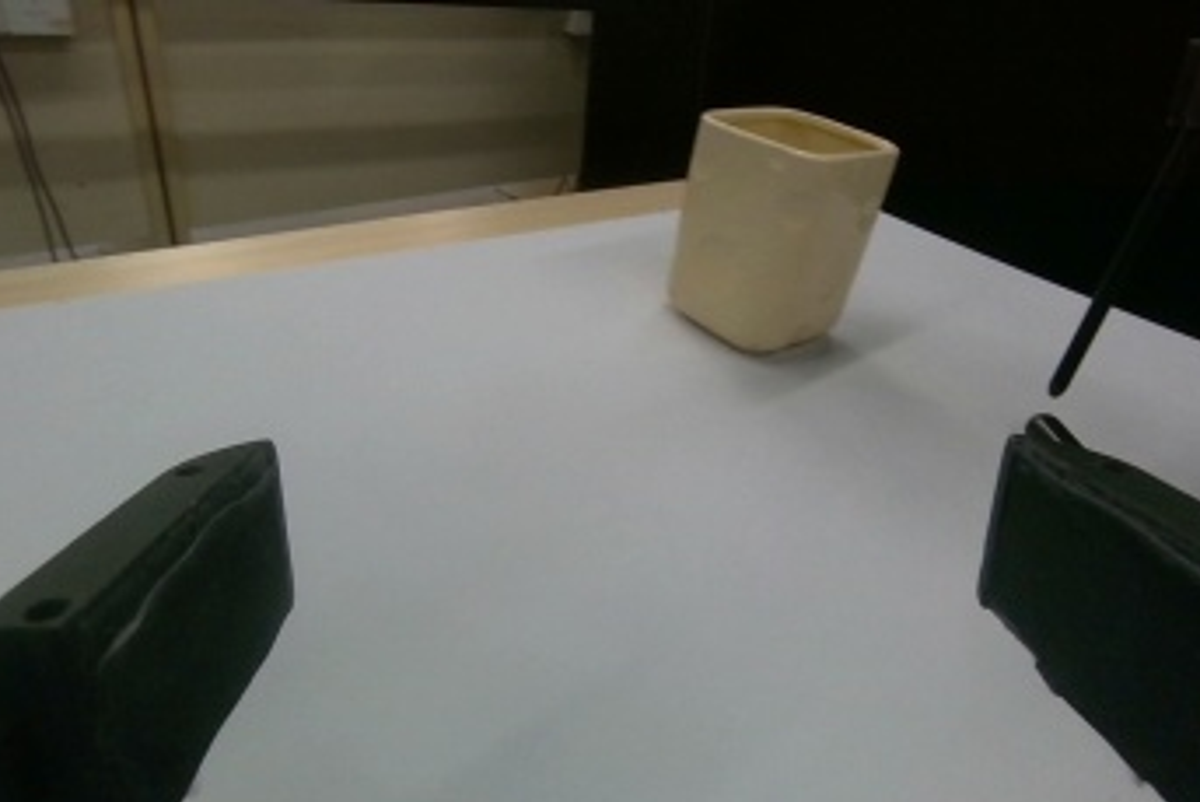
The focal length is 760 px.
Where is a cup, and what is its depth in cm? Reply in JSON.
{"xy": [788, 169], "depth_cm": 35.0}
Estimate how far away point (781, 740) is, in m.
0.22
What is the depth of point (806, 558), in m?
0.28
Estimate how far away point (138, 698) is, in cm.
6.4
